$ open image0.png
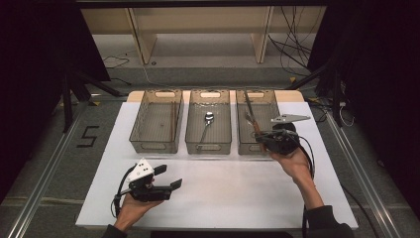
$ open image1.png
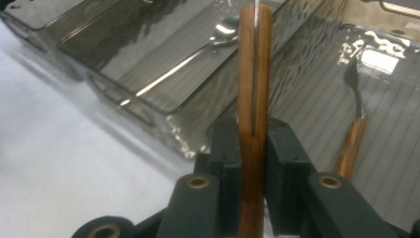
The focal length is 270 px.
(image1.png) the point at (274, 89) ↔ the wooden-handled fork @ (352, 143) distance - 8 cm
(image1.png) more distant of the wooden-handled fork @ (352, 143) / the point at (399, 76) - The point at (399, 76)
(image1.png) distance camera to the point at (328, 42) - 31 cm
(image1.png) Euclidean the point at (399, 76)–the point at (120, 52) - 30 cm
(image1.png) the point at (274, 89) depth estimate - 23 cm
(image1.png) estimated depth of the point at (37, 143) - 29 cm
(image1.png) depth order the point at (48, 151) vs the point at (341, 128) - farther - The point at (48, 151)
